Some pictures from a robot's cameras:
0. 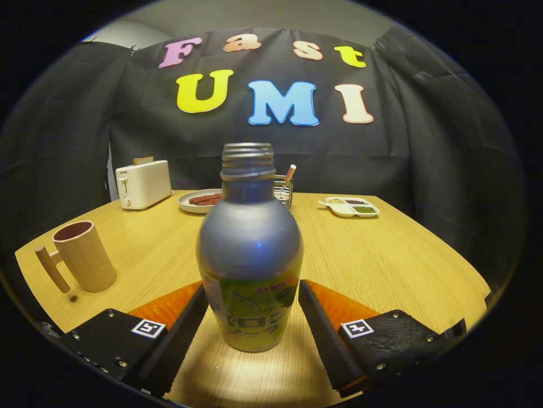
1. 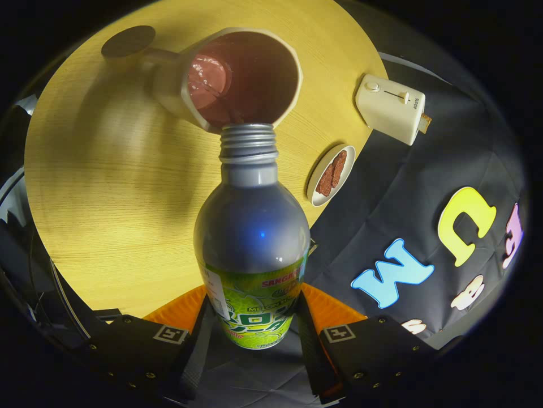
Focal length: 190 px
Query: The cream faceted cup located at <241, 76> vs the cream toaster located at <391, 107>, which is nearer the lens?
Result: the cream faceted cup
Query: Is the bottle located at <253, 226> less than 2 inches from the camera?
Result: no
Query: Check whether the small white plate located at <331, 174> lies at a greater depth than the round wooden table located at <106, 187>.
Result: yes
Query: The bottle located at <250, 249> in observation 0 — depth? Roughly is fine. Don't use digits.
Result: three inches
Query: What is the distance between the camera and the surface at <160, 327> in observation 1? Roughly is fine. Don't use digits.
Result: two inches
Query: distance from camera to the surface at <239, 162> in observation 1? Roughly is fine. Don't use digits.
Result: three inches
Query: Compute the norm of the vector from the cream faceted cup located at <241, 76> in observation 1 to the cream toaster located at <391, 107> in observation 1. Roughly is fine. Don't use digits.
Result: fourteen inches
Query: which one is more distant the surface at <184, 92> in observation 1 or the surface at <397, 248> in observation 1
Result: the surface at <397, 248> in observation 1
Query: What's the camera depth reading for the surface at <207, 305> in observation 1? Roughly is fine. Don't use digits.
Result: four inches
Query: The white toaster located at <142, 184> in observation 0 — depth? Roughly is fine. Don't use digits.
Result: twenty inches
